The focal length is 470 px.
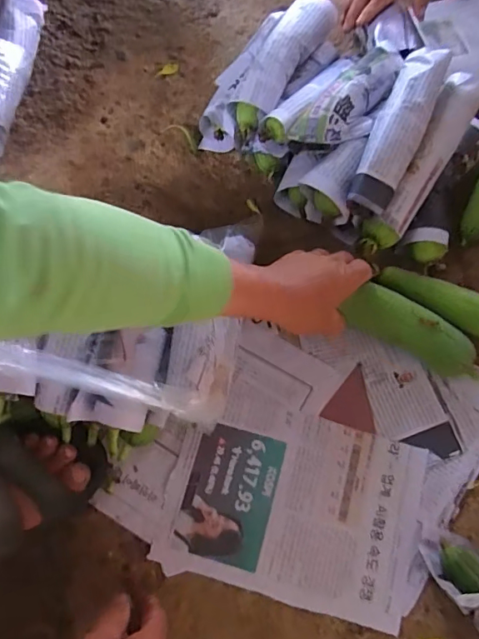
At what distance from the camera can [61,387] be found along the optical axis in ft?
1.535

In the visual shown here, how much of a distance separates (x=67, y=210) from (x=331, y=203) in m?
0.346

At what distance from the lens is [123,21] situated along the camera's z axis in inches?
28.47

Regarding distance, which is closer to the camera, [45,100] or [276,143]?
[276,143]

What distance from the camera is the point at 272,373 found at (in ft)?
1.831

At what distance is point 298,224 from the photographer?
0.614 metres

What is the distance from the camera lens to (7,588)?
1.695 ft

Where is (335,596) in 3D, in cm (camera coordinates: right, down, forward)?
(10.1, 29.2, 49.2)

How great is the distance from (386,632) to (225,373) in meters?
0.315

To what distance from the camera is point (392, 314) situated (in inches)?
20.40

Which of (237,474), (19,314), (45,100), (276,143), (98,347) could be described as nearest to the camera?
(19,314)

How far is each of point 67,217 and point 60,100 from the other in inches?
19.38

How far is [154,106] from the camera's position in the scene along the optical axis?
67.9 cm

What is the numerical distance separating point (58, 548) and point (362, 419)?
14.55 inches

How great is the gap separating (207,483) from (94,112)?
0.532 metres

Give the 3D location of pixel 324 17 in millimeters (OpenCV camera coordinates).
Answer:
(112, -397, 625)

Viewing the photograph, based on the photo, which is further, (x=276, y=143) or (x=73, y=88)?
(x=73, y=88)

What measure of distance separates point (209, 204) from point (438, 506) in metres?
0.460

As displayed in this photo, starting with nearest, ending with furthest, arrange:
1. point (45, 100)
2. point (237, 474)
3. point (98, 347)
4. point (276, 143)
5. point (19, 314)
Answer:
point (19, 314) → point (98, 347) → point (237, 474) → point (276, 143) → point (45, 100)

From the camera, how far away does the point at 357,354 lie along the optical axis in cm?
56.5

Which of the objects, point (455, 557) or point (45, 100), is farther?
point (45, 100)

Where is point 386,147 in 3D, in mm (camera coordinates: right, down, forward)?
(162, -188, 519)

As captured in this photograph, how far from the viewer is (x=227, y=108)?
0.596m
